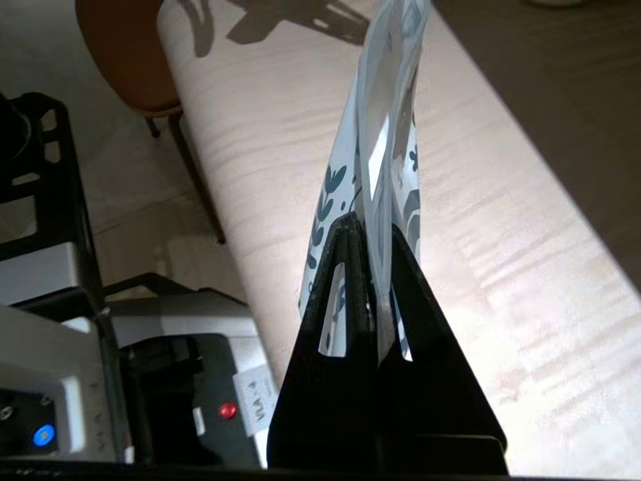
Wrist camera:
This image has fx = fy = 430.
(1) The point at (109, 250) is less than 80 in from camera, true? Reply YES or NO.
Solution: YES
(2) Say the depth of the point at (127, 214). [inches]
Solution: 45.7 in
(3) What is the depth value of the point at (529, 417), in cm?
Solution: 22.4 cm
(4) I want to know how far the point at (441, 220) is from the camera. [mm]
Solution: 270 mm
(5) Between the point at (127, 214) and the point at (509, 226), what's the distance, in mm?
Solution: 1097 mm
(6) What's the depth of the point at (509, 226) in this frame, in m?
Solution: 0.266 m
